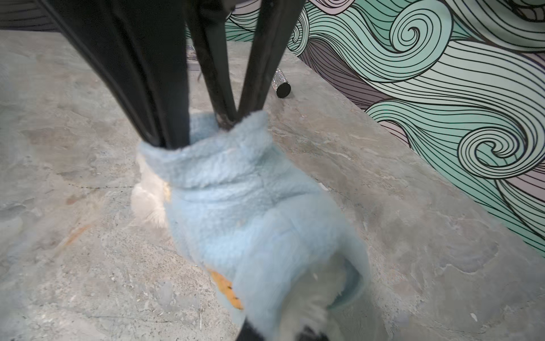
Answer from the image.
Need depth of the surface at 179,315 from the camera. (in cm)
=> 17.7
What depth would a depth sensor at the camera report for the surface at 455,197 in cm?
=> 40.2
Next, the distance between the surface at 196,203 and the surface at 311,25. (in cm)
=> 76.2
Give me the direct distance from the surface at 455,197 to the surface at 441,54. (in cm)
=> 29.7
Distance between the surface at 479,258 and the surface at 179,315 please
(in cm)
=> 44.1
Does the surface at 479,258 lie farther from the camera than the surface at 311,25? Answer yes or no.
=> no
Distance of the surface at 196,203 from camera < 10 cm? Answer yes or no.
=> yes
